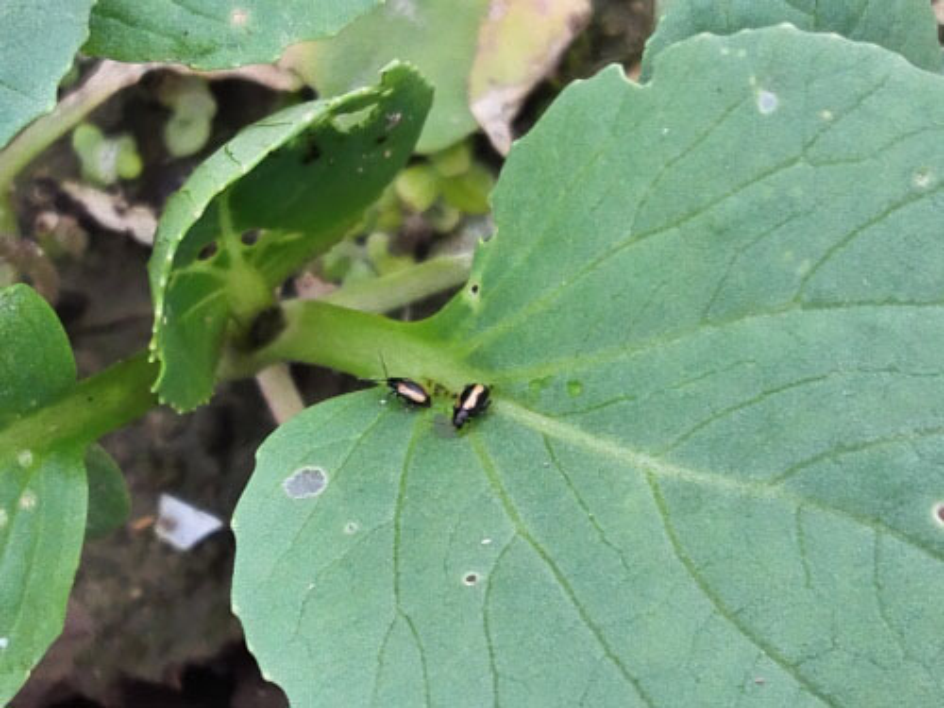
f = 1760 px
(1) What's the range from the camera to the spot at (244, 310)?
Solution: 9.0 centimetres
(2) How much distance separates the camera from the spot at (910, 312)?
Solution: 7.1 centimetres
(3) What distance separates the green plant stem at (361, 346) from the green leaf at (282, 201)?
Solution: 0.9 centimetres
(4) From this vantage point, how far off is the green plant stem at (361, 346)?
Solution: 8.8 centimetres
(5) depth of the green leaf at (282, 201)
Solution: 8.3 centimetres
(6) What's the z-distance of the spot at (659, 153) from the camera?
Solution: 7.4 centimetres
